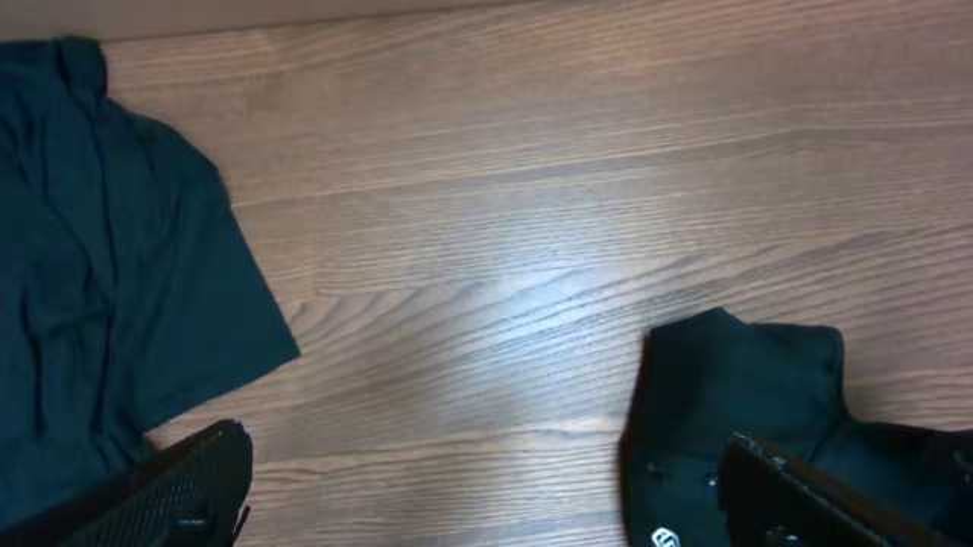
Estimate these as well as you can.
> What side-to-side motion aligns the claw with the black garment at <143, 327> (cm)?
27.3 cm left or so.
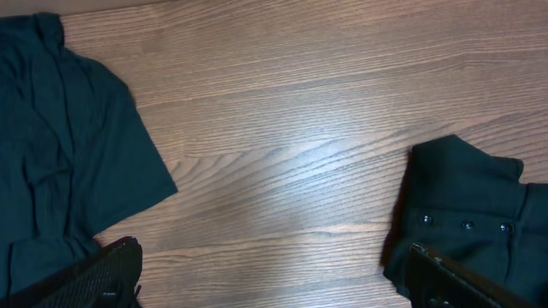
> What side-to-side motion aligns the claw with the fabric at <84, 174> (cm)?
26.9 cm left or so.
